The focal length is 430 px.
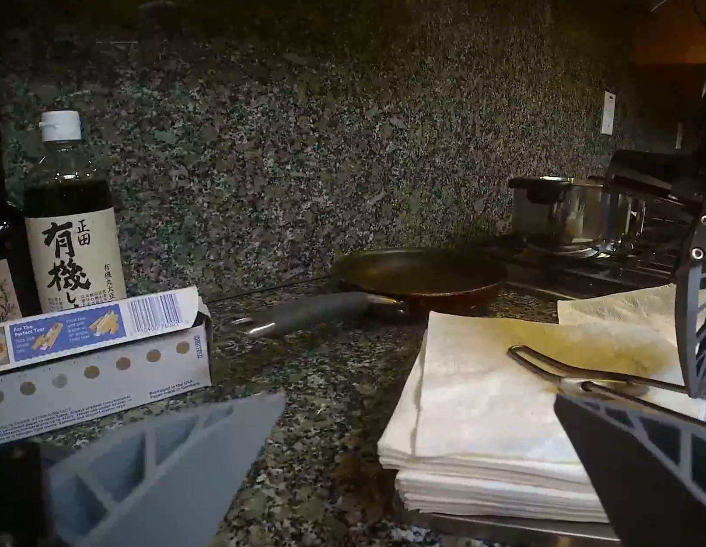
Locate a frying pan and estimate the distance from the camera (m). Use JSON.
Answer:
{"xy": [416, 277], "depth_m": 0.540}

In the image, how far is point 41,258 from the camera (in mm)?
315

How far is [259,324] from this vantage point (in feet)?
0.89

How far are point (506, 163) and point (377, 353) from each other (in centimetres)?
58.6

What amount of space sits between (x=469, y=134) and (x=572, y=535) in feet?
2.22

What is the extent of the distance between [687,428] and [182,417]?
101 mm

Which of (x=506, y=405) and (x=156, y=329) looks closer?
(x=506, y=405)

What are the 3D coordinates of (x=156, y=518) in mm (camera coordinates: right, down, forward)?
(-33, 40, 68)

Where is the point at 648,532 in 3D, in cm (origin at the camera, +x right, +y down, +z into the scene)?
(5.3, 4.8, 6.4)

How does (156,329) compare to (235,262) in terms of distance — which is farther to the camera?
(235,262)

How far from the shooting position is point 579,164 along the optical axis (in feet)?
3.27

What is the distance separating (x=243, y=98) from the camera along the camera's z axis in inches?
19.15

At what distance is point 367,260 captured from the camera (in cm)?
55.5

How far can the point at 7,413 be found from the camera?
0.817ft

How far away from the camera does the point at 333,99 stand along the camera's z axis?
55.3 cm

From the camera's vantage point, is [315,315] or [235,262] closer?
[315,315]

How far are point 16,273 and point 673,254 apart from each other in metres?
0.83

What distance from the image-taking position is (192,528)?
0.08m
